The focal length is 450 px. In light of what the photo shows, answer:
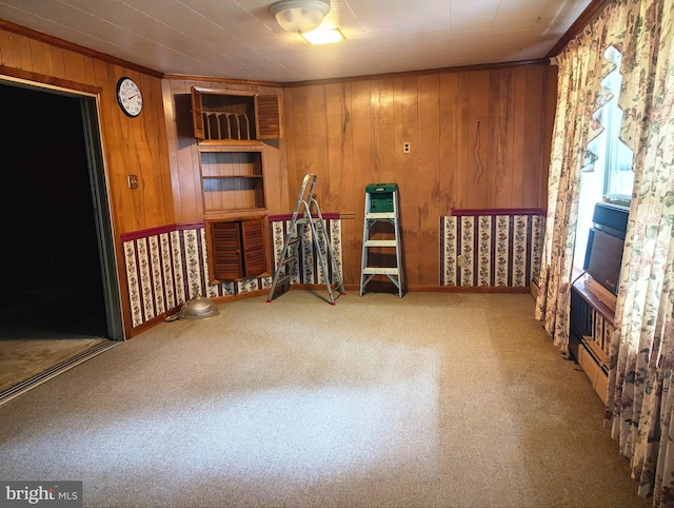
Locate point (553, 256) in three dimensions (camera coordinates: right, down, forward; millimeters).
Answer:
(1580, 19, 3260)

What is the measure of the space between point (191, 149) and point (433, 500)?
3.80m

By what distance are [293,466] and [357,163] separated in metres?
3.41

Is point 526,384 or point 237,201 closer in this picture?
point 526,384

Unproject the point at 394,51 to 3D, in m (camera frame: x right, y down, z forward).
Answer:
(0.48, -1.71, 3.76)

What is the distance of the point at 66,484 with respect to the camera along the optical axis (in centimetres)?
197

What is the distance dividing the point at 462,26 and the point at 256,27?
4.80 feet

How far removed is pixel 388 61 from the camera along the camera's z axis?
4102mm

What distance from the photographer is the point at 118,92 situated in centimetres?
367

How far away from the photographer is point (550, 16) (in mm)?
3006

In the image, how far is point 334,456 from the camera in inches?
82.0

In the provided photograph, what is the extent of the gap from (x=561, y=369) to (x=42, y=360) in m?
3.68

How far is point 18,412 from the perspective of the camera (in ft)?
8.53

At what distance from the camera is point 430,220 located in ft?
15.5

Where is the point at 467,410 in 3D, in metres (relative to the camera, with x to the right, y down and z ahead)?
(0.71, 0.85, 2.42)

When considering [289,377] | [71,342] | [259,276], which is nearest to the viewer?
[289,377]

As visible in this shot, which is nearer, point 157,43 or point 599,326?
point 599,326

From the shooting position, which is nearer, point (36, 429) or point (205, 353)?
point (36, 429)

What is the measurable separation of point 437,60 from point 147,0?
260 centimetres

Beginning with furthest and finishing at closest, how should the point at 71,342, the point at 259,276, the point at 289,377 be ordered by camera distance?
1. the point at 259,276
2. the point at 71,342
3. the point at 289,377

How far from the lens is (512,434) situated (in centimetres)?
219

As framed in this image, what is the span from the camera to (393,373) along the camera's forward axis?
2904 millimetres

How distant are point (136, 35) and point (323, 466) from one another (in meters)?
3.00
